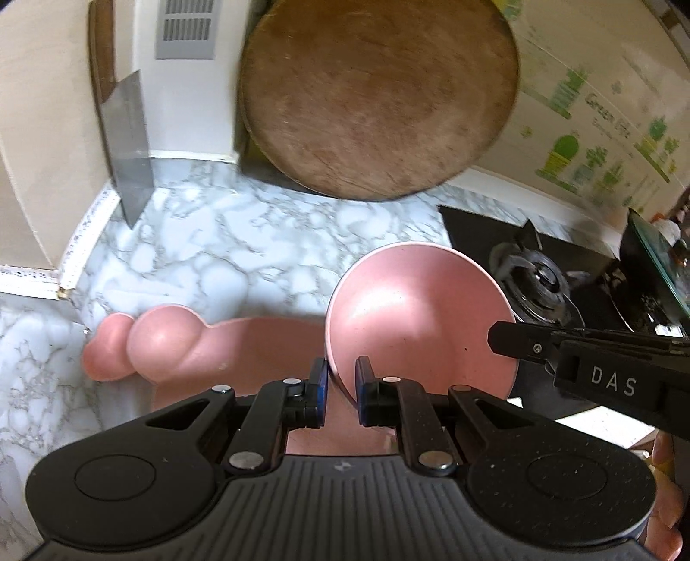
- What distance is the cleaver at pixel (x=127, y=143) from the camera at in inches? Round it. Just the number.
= 12
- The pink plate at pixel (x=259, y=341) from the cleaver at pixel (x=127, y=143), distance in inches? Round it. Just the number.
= 12
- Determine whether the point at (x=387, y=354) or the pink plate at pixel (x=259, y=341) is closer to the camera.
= point at (x=387, y=354)
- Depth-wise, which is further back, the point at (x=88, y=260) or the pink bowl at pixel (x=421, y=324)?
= point at (x=88, y=260)
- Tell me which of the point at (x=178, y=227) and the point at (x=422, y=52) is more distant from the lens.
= point at (x=178, y=227)
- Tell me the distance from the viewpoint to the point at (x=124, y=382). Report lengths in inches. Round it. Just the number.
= 10
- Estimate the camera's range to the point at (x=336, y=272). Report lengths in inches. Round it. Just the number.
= 16
